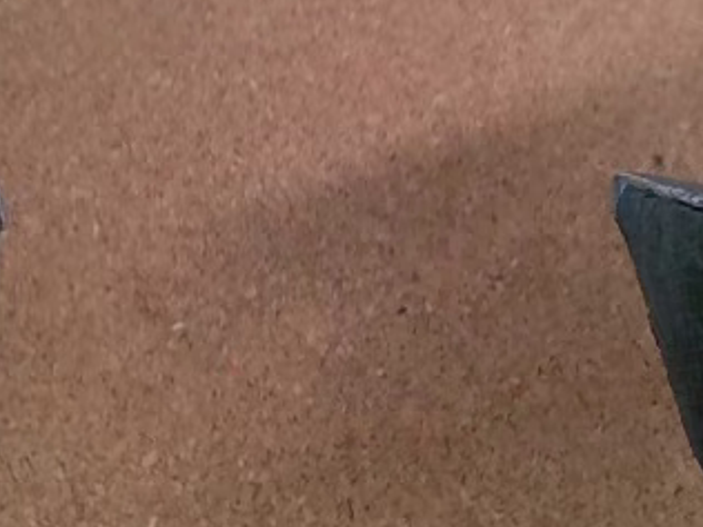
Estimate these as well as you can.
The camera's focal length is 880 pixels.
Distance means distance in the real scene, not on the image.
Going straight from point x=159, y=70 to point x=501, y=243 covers 4.1 inches.
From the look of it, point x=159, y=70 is 9.4 inches from the camera.
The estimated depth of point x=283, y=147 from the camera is 9.0 inches.
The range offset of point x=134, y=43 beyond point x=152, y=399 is 1.7 inches.
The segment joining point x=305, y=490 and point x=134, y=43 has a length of 5.2 inches.
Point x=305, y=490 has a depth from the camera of 7.6 inches.
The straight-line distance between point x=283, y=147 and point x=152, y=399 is 2.9 inches.
